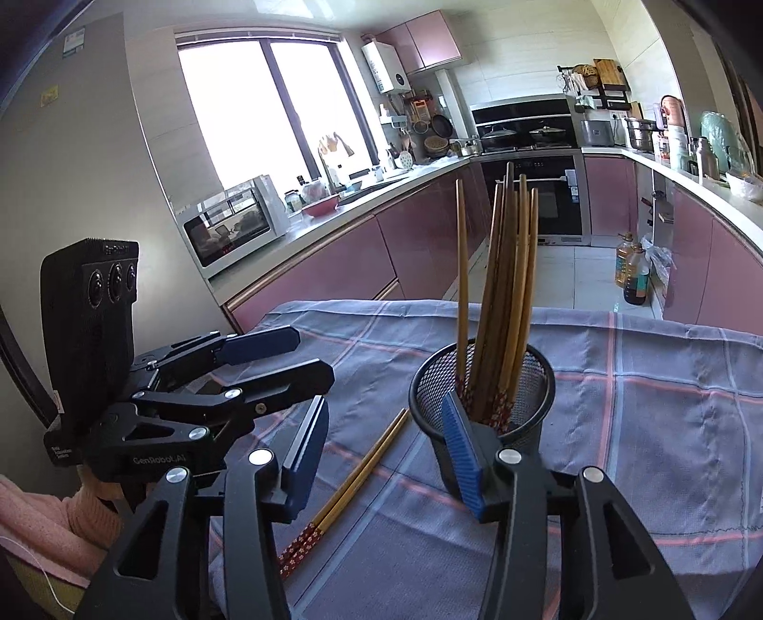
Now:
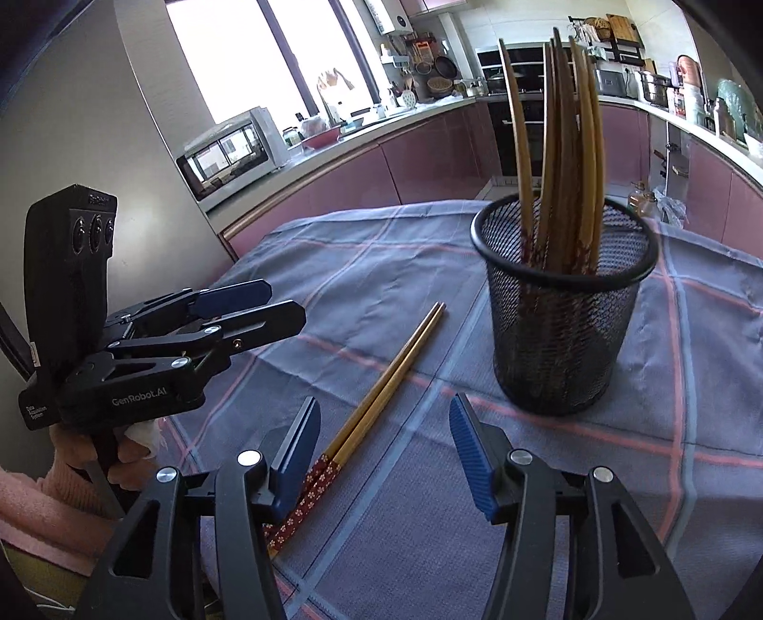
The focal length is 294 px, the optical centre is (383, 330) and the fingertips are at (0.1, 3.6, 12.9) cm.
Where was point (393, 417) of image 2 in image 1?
[362, 500]
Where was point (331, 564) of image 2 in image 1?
[315, 597]
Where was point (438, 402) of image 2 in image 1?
[396, 490]
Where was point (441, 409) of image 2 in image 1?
[397, 494]
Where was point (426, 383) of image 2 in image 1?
[388, 476]
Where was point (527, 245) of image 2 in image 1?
[459, 388]
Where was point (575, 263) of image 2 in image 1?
[494, 403]
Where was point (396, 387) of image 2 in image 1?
[367, 476]
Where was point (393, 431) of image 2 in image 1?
[361, 510]
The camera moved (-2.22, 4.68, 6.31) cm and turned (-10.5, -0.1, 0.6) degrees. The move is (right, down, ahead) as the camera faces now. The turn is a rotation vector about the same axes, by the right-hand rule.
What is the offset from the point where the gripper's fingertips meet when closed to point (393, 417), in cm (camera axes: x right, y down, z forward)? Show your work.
In image 1: (362, 500)
Lens distortion: too large to triangulate
Estimated depth ≈ 18.0 cm
Right of the camera ≈ 0.6 cm
Down from the camera ≈ 5.5 cm
Offset = (right, down, depth) - fingertips = (0.6, 5.5, 18.0) - (0.1, 3.6, 12.9) = (0.5, 1.9, 5.1) cm
Between the fingers? no
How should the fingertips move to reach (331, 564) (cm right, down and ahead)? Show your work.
In image 1: (315, 597)
Lens distortion: too large to triangulate
Estimated depth ≈ 12.1 cm
Right of the camera ≈ -2.8 cm
Down from the camera ≈ 12.9 cm
Offset = (right, down, depth) - fingertips = (-2.8, 12.9, 12.1) - (0.1, 3.6, 12.9) = (-2.9, 9.3, -0.8) cm
Between the fingers? no
